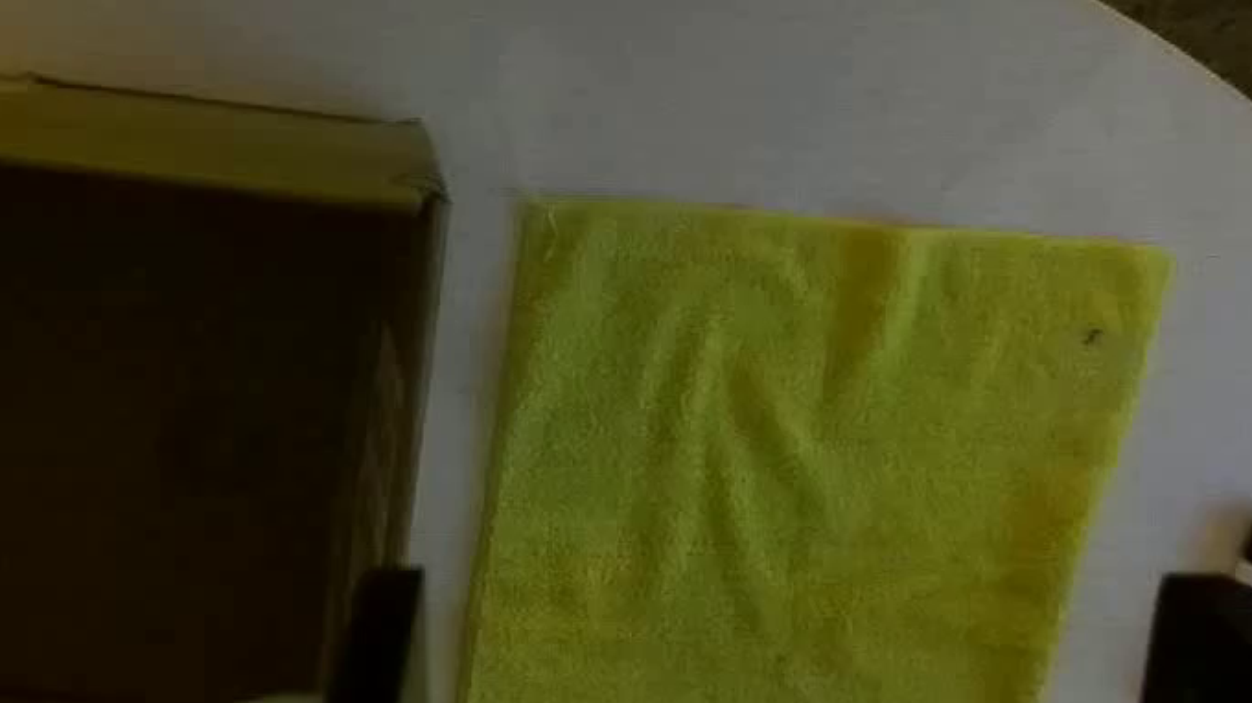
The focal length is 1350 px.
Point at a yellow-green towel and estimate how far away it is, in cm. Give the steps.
Position in the image: (818, 398)
Edge pixels: (486, 513), (1066, 590)
Apparent span = sqrt((1066 - 486)^2 + (590 - 513)^2) = 585 px
Physical span ≈ 29.7 cm
Depth = focal length * physical span / apparent span = 1350 * 29.7 / 585 = 68.5 cm
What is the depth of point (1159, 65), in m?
0.613
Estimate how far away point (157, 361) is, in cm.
60.6
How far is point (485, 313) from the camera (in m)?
0.623
